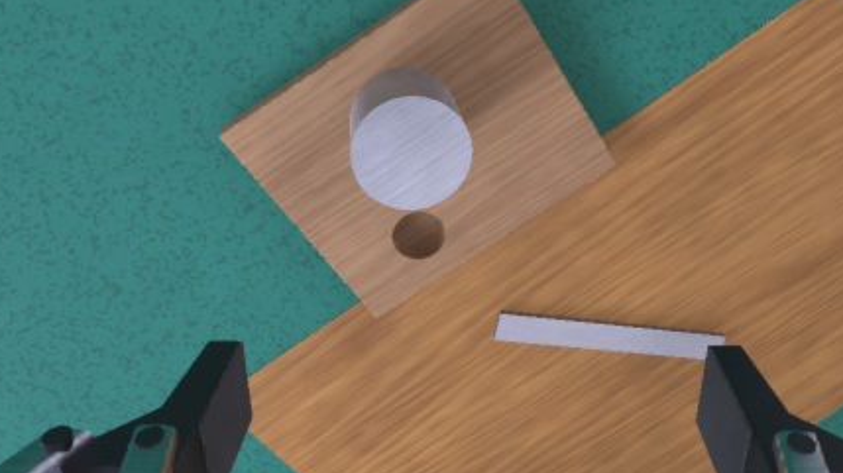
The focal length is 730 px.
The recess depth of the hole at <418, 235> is 0.4in.
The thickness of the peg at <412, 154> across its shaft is 1.7in.
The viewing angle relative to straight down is 28 degrees.
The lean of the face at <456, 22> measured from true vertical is 90 degrees.
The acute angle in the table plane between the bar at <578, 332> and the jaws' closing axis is 12 degrees.
